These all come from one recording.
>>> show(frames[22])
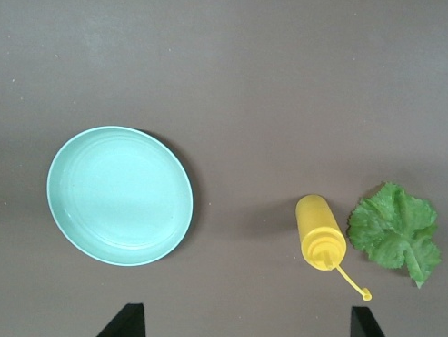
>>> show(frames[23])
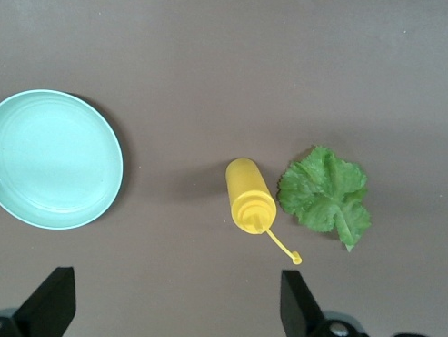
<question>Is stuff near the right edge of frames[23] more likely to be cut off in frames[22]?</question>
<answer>yes</answer>
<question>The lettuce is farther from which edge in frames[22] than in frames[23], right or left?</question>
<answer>left</answer>
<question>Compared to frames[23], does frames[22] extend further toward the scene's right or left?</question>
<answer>left</answer>
